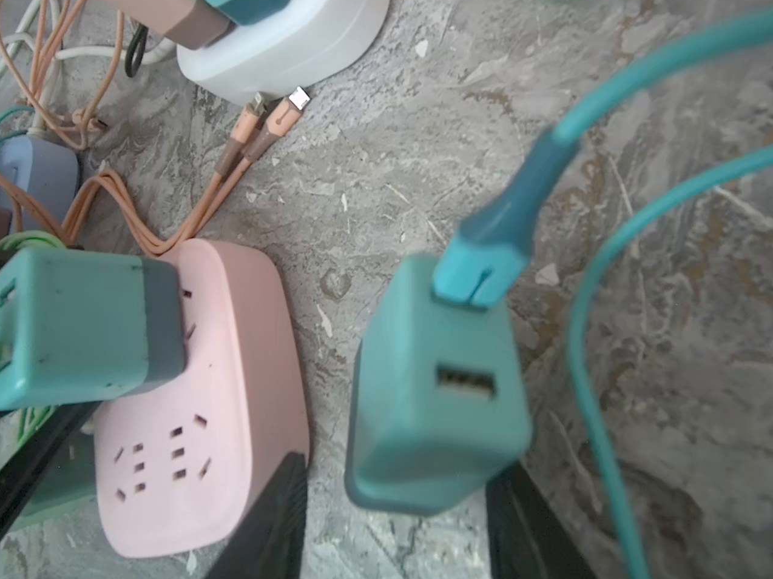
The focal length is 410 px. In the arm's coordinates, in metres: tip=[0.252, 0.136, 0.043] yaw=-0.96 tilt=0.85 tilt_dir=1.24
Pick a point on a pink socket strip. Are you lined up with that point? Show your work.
Pink socket strip: at (193, 441)
Spot straight below the gripper: (443, 439)
Offset right in the image ≈ -0.076 m
Offset up in the image ≈ -0.004 m
Image right, in the arm's axes = (cos(yaw), sin(yaw)) = (cos(-0.96), sin(-0.96)) = (0.574, -0.819)
Image up, in the arm's axes = (-sin(yaw), cos(yaw)) = (0.819, 0.574)
Move = offset right * image right + offset up * image up = -0.076 * (0.574, -0.819) + (-0.004) * (0.819, 0.574) = (-0.047, 0.060) m
New position = tip + move = (0.252, 0.136) + (-0.047, 0.060) = (0.205, 0.196) m
Length of the move = sqrt((-0.047)^2 + 0.060^2) = 0.076 m
Lined up (within 0.02 m)? 0.076 >= 0.02, so no
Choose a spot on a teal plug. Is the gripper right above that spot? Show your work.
Teal plug: at (84, 315)
Spot straight below the gripper: (443, 439)
Offset right in the image ≈ -0.084 m
Offset up in the image ≈ 0.035 m
Image right, in the arm's axes = (cos(yaw), sin(yaw)) = (cos(-0.96), sin(-0.96)) = (0.574, -0.819)
Image up, in the arm's axes = (-sin(yaw), cos(yaw)) = (0.819, 0.574)
Move = offset right * image right + offset up * image up = -0.084 * (0.574, -0.819) + 0.035 * (0.819, 0.574) = (-0.020, 0.089) m
New position = tip + move = (0.252, 0.136) + (-0.020, 0.089) = (0.232, 0.225) m
Length of the move = sqrt((-0.020)^2 + 0.089^2) = 0.091 m
Lined up (within 0.02 m)? 0.091 >= 0.02, so no
